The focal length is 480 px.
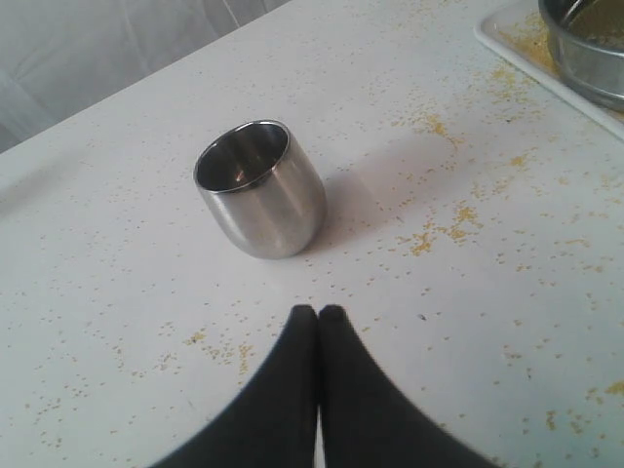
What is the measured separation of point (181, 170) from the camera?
0.47 metres

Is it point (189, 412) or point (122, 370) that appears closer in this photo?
point (189, 412)

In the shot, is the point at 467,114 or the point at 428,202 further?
the point at 467,114

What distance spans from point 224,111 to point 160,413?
12.86 inches

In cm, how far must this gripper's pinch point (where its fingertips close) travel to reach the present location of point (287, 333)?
2.2

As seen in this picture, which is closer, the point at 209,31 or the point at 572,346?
the point at 572,346

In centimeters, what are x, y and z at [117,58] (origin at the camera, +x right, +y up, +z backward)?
(-29.1, 23.3, -72.8)

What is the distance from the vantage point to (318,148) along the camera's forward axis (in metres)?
0.41

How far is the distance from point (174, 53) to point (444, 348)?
650 millimetres

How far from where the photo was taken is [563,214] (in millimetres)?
275

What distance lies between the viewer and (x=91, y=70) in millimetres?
729

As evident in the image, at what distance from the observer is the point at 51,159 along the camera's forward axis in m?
0.61

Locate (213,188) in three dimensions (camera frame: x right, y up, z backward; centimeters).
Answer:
(-6.3, 1.5, -30.9)

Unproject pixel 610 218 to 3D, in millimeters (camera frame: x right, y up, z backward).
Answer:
(163, -3, -263)

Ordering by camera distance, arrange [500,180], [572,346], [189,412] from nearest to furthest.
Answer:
[572,346] → [189,412] → [500,180]

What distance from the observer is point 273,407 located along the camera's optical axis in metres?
0.07

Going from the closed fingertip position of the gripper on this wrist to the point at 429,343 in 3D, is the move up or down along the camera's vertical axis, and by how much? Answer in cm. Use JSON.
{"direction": "down", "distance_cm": 3.6}

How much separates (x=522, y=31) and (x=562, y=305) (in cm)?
27.2

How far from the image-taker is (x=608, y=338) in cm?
22.0

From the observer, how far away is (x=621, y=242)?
0.25 metres

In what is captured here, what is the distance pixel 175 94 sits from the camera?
0.60 metres

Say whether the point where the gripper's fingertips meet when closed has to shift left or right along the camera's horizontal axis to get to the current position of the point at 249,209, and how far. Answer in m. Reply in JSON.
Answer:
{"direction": "left", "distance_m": 0.038}

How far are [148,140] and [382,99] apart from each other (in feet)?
0.90

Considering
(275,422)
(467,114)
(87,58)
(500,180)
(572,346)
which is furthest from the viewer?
(87,58)

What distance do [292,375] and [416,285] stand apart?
0.671ft

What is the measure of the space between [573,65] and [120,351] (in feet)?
1.21

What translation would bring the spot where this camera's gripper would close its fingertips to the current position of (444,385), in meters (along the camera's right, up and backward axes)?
(0.062, -0.051, -0.112)
